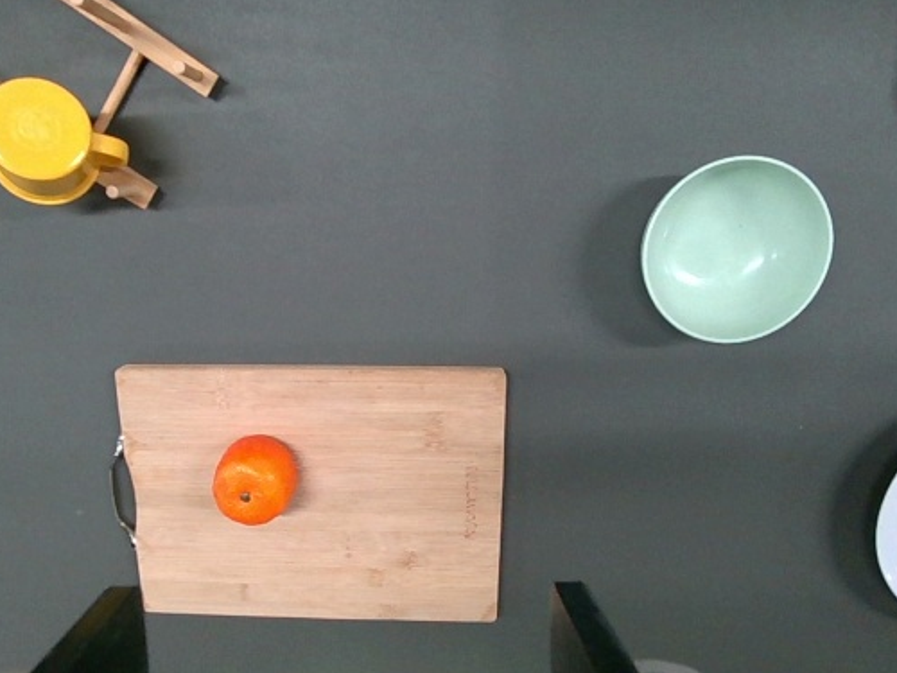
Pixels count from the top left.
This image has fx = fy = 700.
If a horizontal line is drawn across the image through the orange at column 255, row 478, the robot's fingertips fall below it.
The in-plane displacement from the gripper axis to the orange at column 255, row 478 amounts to 0.10 metres to the left and 0.06 metres down.
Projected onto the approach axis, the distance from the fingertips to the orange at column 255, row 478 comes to 0.38 metres.
